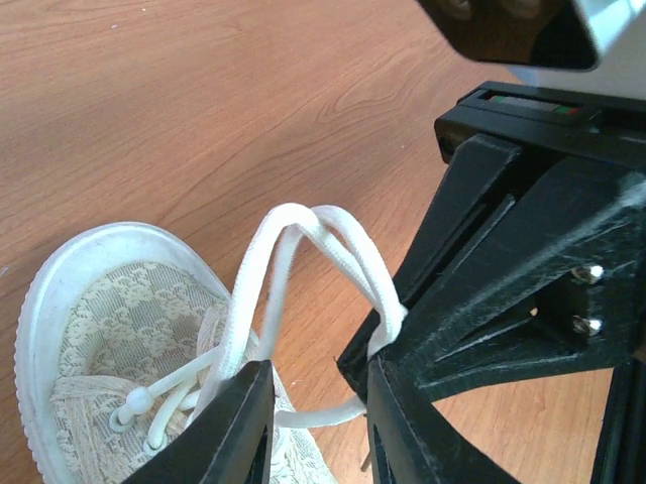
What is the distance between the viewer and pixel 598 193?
0.270 ft

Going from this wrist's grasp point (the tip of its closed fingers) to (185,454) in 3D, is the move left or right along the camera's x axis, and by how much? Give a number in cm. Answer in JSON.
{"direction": "left", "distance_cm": 2.0}

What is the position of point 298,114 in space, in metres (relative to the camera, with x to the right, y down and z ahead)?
(-0.018, -0.109, 0.332)

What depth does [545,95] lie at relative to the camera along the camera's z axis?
4.56 inches

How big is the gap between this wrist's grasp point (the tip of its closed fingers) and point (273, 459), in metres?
0.069

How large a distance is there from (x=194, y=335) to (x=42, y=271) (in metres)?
0.068

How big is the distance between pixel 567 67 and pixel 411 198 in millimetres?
250

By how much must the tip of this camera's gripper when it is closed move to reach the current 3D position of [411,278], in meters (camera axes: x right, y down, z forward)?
(0.024, -0.025, 0.010)

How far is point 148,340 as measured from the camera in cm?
17.4

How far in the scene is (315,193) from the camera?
29.6cm

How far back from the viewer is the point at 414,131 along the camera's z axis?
37.6cm

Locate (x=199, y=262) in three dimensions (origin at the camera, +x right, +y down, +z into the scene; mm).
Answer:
(-57, 9, 189)

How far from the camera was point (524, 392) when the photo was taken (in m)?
0.275

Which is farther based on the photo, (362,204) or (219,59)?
(219,59)

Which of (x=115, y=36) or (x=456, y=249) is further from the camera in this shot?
(x=115, y=36)

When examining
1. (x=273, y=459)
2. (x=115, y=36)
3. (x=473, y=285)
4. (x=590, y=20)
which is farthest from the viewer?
(x=115, y=36)

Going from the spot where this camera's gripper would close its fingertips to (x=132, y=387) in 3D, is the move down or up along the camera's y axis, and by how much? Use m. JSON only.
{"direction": "down", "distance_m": 0.021}

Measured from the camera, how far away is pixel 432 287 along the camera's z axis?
0.099m

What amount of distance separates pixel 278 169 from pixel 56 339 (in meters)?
0.185

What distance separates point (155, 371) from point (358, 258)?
0.123 metres

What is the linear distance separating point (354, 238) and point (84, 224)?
7.66 inches

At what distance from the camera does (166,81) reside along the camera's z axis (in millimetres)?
299

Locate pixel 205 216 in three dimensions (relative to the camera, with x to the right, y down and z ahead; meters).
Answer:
(-0.073, -0.018, 0.254)

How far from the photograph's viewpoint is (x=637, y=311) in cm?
9.9

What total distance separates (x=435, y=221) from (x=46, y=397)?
15.0cm

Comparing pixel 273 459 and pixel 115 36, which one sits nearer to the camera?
pixel 273 459

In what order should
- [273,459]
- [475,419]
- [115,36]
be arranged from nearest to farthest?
1. [273,459]
2. [475,419]
3. [115,36]
